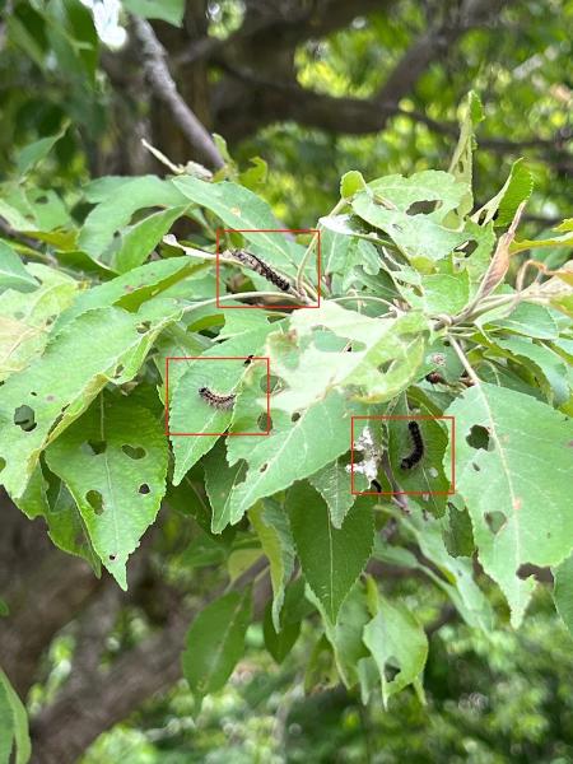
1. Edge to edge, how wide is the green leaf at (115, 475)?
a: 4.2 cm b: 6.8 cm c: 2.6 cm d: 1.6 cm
a
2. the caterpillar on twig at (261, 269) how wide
0.6 cm.
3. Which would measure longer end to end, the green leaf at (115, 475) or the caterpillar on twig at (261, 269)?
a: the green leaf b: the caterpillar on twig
a
